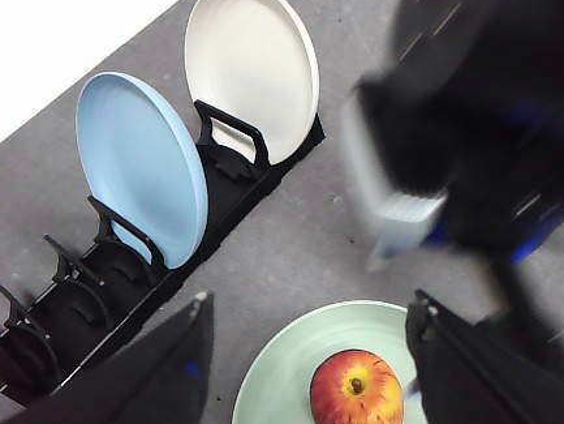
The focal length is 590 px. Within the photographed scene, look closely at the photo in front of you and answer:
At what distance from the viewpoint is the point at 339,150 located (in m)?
0.67

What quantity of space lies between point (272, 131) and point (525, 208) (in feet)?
1.45

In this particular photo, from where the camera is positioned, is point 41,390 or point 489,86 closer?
point 489,86

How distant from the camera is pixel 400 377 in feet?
1.61

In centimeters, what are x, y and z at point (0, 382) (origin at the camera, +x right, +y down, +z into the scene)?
(-25.5, 15.5, 55.9)

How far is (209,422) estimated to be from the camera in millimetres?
527

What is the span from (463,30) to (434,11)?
0.050ft

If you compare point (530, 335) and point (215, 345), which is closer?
point (530, 335)

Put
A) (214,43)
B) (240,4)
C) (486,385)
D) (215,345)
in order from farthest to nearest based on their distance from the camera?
(214,43), (240,4), (215,345), (486,385)

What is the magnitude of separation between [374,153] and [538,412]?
0.454 ft

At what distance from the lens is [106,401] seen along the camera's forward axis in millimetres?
88

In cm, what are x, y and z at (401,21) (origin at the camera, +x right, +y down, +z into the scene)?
(4.2, -6.8, 20.6)

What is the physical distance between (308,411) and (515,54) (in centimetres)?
39.1

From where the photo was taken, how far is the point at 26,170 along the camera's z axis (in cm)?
80.4

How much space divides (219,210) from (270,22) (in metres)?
0.21

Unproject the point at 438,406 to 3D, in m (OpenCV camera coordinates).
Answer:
(0.031, 0.038, 0.117)

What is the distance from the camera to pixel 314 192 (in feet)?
2.11

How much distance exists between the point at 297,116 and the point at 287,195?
0.09 meters

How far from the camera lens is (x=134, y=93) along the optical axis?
56.3 cm

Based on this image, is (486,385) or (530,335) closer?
(486,385)

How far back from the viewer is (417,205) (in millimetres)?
210

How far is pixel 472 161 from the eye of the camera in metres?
0.21

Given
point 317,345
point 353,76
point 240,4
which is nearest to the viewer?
point 317,345
